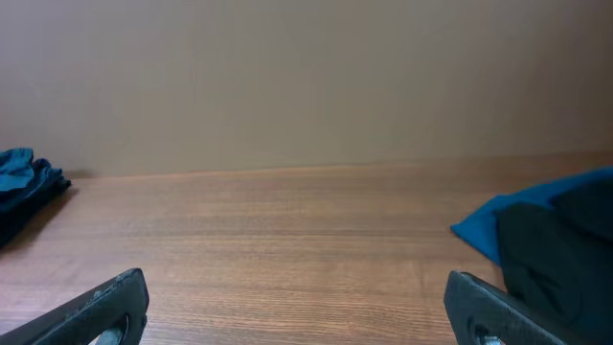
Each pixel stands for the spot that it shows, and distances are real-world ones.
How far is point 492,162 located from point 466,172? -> 2.6 in
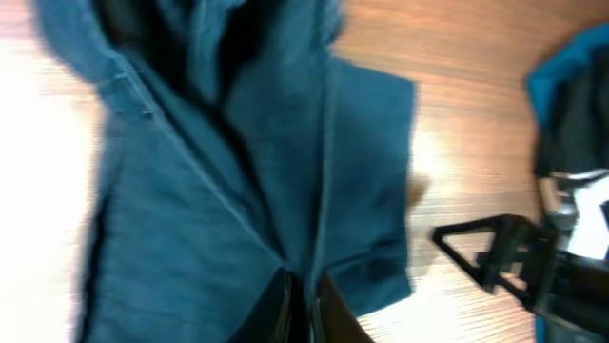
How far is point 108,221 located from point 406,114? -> 12.7 in
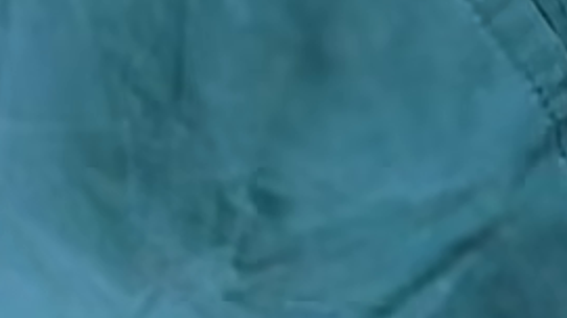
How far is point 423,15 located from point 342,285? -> 3.1 in
